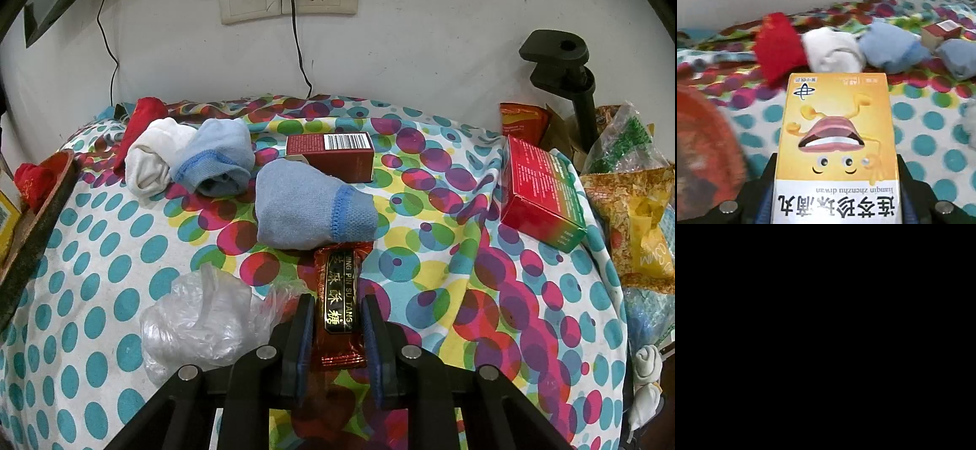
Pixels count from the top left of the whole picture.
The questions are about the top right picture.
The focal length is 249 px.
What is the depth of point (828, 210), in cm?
8.6
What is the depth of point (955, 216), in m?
0.07
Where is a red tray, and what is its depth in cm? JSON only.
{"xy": [679, 149], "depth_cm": 22.3}
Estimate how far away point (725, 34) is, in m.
0.34
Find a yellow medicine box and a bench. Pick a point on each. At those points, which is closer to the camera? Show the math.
Yellow medicine box: pixel (836, 161), depth ≈ 9.8 cm
Bench: pixel (940, 149), depth ≈ 21.7 cm
Compare the depths: 9.8 < 21.7
Closer to the camera: yellow medicine box
